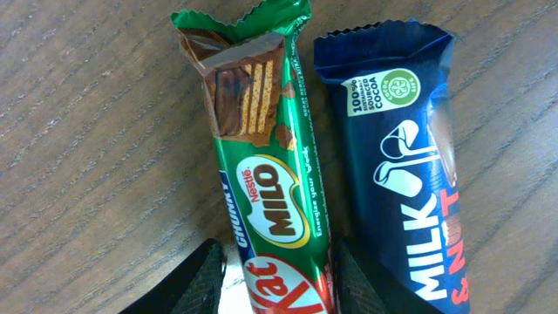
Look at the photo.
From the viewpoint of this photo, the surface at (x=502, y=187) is 9cm away.
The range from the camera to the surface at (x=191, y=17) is 7cm.
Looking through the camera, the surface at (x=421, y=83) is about 7cm away.
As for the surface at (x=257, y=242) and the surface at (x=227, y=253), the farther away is the surface at (x=227, y=253).
